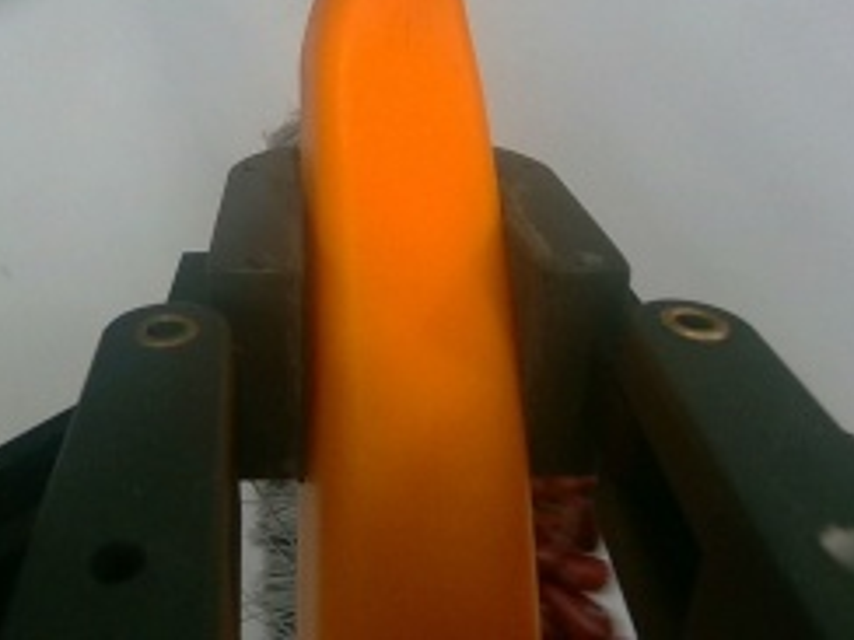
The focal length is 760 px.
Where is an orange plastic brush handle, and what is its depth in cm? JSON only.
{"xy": [414, 540], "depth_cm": 7.5}
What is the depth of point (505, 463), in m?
0.078
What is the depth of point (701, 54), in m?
0.227
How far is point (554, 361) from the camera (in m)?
0.079
